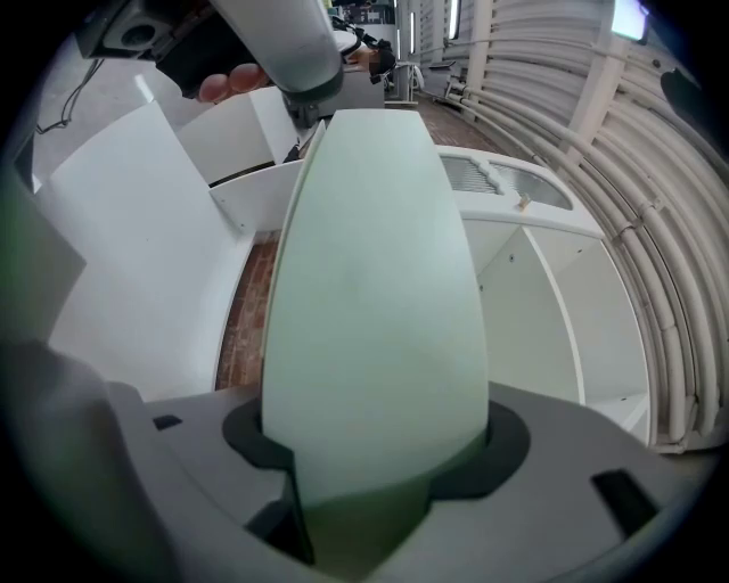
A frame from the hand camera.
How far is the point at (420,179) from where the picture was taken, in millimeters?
67
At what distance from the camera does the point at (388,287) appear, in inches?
2.0
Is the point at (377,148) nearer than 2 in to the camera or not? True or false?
false
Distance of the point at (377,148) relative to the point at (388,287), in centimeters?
7.7
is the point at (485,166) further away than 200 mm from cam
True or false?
true
